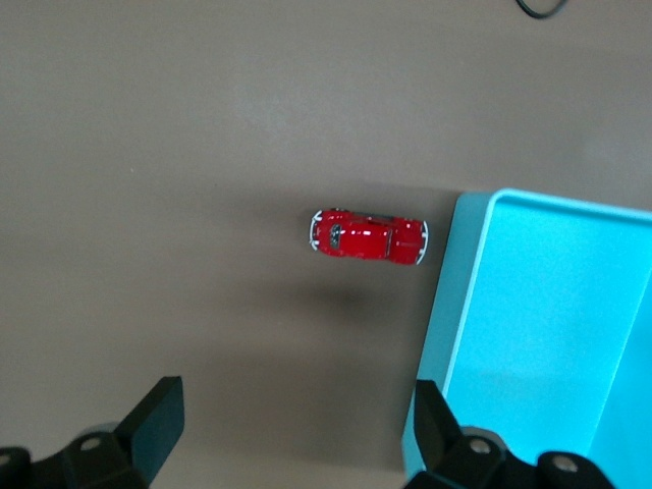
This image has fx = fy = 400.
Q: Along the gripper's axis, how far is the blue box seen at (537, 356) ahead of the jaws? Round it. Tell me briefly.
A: 10 inches ahead.
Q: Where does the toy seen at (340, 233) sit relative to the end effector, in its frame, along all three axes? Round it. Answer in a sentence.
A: I'd say 1 inch to the right, 2 inches up and 8 inches forward.
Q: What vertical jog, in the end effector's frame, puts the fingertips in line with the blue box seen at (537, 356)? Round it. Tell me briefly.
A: Go 4 inches down.
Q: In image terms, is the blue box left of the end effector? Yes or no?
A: No
